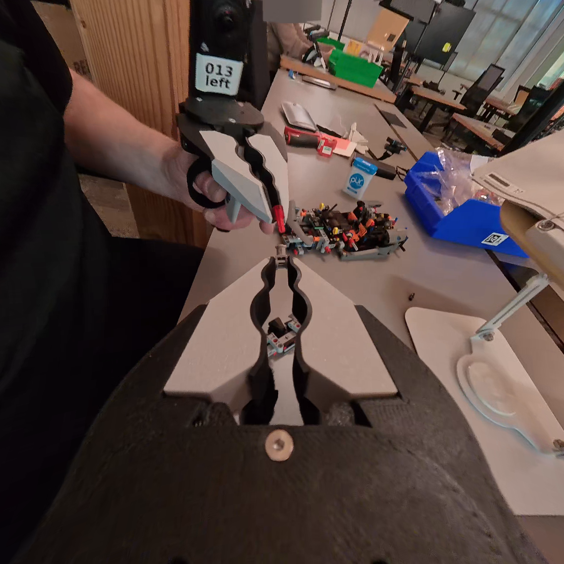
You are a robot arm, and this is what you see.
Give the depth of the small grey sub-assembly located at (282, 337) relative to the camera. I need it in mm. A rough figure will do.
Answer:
264 mm from the camera.
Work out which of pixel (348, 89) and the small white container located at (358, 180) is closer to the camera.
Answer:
The small white container located at (358, 180), it seems.
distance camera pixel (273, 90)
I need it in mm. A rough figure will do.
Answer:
I'd estimate 1045 mm.
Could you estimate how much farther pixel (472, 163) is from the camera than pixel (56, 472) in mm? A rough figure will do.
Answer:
Pixel (472, 163) sits 365 mm further back.
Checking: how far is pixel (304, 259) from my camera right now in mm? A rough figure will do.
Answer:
Depth: 381 mm.
